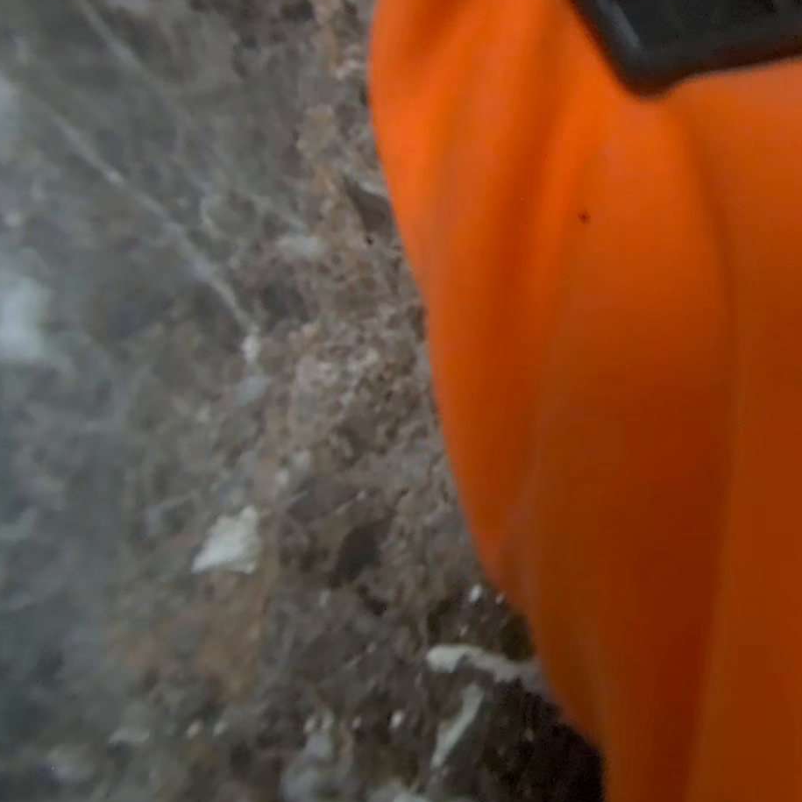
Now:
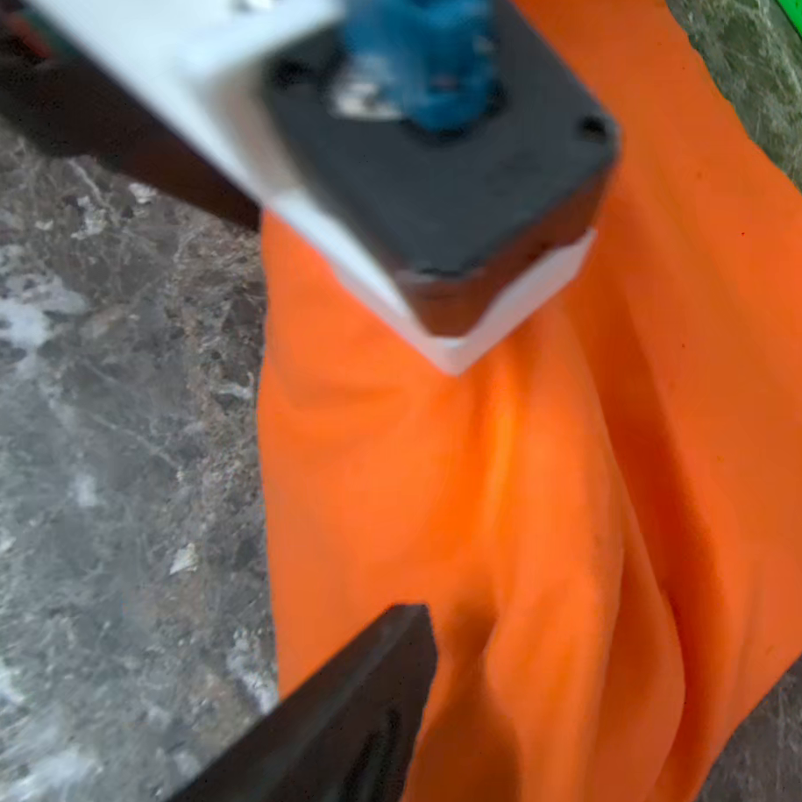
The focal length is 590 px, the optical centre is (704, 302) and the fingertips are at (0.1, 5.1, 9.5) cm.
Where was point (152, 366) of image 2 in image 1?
[230, 64]
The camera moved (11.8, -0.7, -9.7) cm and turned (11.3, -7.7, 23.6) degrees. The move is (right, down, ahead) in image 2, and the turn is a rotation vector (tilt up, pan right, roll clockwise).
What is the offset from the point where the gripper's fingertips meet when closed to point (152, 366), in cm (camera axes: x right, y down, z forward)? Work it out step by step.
Match in image 1: (230, 64)
Lens distortion: small
Without the rotation = (230, 64) rotated by (-11.3, 7.7, -23.6) degrees = (331, 370)
Disparity in x = 331 - 152 = 179 px
Pixels from centre = 331 - 704 = -373 px
Depth = (focal length * move right - pixels from centre * move ahead) / disparity = (590 * 11.8 - (-373) * (-9.7)) / 179 = (6962 - 3618.1) / 179 = 3343.9 / 179 = 18.7 cm
Right of the camera: about -17.6 cm
Down from the camera: about 1.9 cm
Offset = (right, down, depth) - fingertips = (-17.6, 1.9, 18.7) - (0.1, 5.1, 9.5) = (-17.7, -3.2, 9.2) cm
Would closing now pinch that exact spot? no
